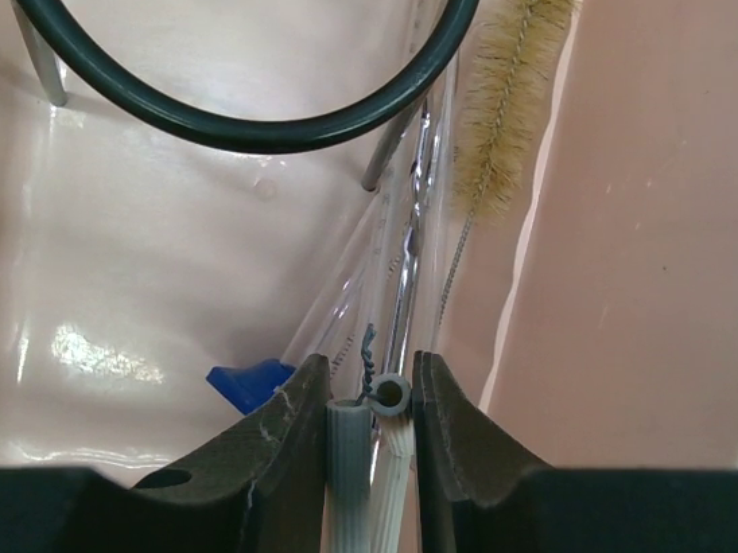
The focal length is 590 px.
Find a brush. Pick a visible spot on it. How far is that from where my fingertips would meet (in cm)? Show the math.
Where the fingertips would meet: pixel (375, 367), depth ≈ 14.9 cm
Brush: pixel (519, 41), depth ≈ 20.1 cm
Ahead = object depth - fingertip depth = 20.1 - 14.9 = 5.2 cm
Right of the fingertips ≈ 4.7 cm
Down from the fingertips ≈ -10.6 cm
Distance = √(ahead² + right² + down²) = √(5.2² + 4.7² + (-10.6)²) = 12.7 cm
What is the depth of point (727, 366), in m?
0.127
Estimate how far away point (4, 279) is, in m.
0.198
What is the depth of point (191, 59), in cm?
20.7
